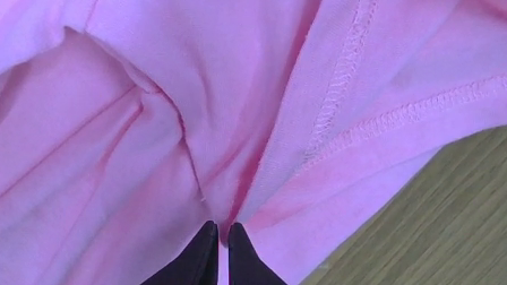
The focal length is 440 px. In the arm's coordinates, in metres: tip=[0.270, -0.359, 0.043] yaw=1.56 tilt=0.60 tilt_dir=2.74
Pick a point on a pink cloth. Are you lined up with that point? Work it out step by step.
Pink cloth: pixel (110, 74)
Going straight down, the gripper lands at: (214, 216)
Offset right in the picture ~ -0.032 m
Offset up in the picture ~ 0.052 m
Picture right, in the arm's axes = (cos(yaw), sin(yaw)) = (cos(1.56), sin(1.56)) = (0.011, 1.000)
Picture up, in the arm's axes = (-sin(yaw), cos(yaw)) = (-1.000, 0.011)
Move = offset right * picture right + offset up * picture up = -0.032 * (0.011, 1.000) + 0.052 * (-1.000, 0.011) = (-0.052, -0.031) m
Target = tip + move = (0.270, -0.359) + (-0.052, -0.031) = (0.218, -0.390) m
Distance to move = sqrt((-0.052)**2 + (-0.031)**2) = 0.061 m
Lined up (within 0.02 m)? 0.061 >= 0.02, so no
